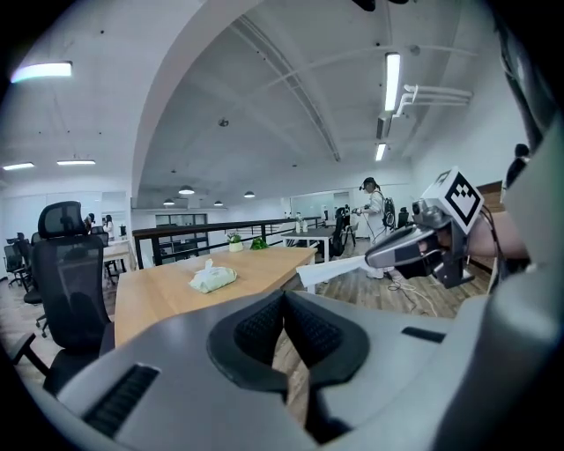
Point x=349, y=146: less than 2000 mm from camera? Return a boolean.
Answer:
false
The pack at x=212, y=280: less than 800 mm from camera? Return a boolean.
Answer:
true
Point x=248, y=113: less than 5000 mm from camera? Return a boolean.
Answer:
true
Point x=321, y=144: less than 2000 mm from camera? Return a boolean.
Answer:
false
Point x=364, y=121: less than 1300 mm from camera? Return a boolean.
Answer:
false
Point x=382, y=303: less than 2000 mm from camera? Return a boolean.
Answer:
true
